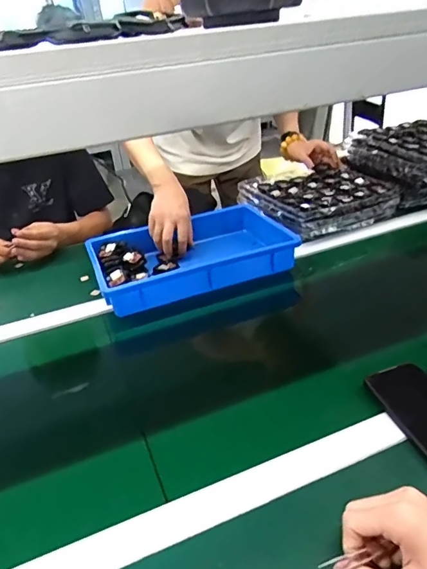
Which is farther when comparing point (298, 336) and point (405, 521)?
point (298, 336)

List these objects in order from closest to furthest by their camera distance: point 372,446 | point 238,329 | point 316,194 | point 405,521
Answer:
1. point 405,521
2. point 372,446
3. point 316,194
4. point 238,329

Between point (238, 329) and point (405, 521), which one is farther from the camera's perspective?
point (238, 329)

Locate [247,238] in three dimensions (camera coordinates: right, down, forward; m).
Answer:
(0.074, -0.101, 0.981)

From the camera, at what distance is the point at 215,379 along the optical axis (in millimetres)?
1492

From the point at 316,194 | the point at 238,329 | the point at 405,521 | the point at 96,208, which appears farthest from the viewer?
the point at 238,329

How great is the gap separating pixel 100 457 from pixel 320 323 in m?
0.992

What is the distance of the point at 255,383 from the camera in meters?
1.517

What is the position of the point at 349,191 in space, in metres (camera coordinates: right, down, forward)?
(0.302, -0.207, 0.989)

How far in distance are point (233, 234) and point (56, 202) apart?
50.9cm

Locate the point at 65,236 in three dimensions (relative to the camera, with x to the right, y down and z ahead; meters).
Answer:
(-0.363, -0.119, 1.089)

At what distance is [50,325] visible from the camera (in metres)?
0.783

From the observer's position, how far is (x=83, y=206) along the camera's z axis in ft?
4.080

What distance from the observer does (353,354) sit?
1.467 m

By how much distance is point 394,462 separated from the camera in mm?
469

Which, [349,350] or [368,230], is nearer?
[368,230]

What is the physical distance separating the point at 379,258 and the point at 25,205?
0.893 meters

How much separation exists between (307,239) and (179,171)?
655 millimetres

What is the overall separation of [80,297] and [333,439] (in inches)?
21.60

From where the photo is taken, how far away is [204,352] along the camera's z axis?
1.460 m

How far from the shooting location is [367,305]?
1.262m

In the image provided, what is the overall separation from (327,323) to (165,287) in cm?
76.4

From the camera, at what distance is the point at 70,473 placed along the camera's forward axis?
50.0 cm
